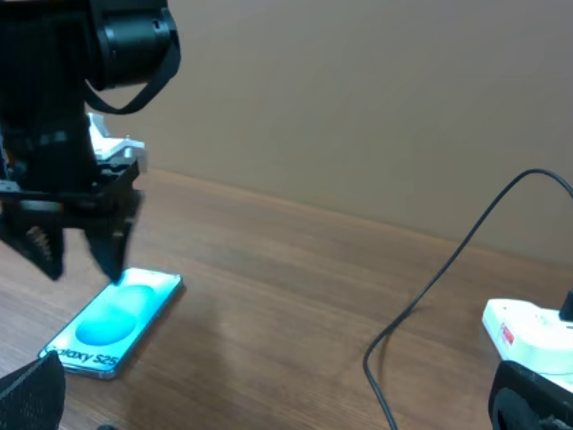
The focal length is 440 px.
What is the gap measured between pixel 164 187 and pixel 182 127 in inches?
4.37

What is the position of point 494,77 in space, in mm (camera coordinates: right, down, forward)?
(243, -161, 520)

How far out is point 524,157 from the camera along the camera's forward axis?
0.54 metres

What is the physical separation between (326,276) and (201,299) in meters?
0.14

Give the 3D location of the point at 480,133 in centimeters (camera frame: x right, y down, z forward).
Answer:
(23.9, -10.0, 54.8)

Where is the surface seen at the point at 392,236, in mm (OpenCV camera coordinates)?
(142, 30, 600)

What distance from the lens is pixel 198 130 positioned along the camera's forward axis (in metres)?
0.73

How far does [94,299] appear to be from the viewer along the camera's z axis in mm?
420

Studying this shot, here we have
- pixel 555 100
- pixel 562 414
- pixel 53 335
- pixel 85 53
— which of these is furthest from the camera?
pixel 555 100

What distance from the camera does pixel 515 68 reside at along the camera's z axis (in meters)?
0.51

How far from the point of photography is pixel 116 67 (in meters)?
0.28

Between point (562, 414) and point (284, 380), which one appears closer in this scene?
point (562, 414)

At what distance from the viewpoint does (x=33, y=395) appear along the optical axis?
0.269 feet

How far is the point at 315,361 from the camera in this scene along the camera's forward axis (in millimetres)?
372

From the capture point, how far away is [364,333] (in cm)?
40.9

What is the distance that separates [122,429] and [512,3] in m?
0.56

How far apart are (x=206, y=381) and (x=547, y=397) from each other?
303 mm

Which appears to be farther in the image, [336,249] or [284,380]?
[336,249]

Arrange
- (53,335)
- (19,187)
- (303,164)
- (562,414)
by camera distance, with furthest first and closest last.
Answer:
1. (303,164)
2. (53,335)
3. (19,187)
4. (562,414)

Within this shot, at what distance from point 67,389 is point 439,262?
0.42 metres

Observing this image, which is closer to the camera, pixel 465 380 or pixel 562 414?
pixel 562 414

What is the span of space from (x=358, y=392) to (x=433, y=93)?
380 mm

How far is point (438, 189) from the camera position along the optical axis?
59.4 cm
